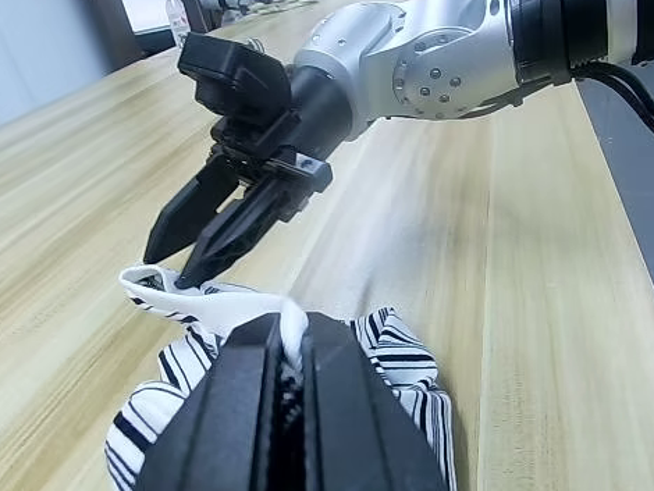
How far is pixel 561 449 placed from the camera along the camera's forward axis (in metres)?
0.196

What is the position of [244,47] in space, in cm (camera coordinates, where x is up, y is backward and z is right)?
(9.0, -20.8, -3.9)

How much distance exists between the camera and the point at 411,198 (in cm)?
42.7

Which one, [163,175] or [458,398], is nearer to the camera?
[458,398]

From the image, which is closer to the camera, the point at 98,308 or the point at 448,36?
the point at 448,36

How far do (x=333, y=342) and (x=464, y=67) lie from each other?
9.19 inches

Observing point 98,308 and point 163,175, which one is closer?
point 98,308

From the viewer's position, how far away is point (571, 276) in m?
0.301

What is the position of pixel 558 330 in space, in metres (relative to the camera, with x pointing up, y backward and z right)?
(-0.052, -0.260, 0.141)

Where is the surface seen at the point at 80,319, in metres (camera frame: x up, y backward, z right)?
(-0.060, -0.332, -0.203)

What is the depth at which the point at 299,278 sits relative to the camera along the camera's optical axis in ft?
1.108

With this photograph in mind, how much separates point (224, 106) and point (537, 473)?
231mm

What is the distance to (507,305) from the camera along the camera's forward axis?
0.283m

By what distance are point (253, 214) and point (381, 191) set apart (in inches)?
9.38

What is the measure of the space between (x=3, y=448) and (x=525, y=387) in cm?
30.8

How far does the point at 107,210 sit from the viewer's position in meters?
0.503

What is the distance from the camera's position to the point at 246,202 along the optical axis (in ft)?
0.773

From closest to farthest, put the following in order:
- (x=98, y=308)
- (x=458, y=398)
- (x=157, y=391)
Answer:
(x=157, y=391) → (x=458, y=398) → (x=98, y=308)

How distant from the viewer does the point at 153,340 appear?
11.81 inches

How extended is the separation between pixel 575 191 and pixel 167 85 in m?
0.995

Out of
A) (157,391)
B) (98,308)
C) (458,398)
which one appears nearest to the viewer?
(157,391)

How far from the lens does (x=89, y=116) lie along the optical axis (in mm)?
941

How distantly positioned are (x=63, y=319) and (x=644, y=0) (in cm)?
43.0
